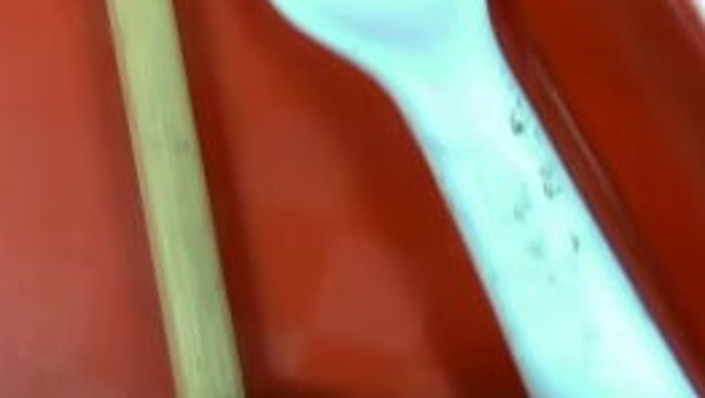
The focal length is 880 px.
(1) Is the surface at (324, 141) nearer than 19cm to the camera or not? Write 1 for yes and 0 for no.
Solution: 1
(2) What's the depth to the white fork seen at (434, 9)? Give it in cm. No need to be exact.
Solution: 10cm.
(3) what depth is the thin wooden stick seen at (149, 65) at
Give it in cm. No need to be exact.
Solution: 10cm.
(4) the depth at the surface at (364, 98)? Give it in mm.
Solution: 101mm.
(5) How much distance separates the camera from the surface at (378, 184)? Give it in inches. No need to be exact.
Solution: 4in.
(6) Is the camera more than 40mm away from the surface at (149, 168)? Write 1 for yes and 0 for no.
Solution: 1
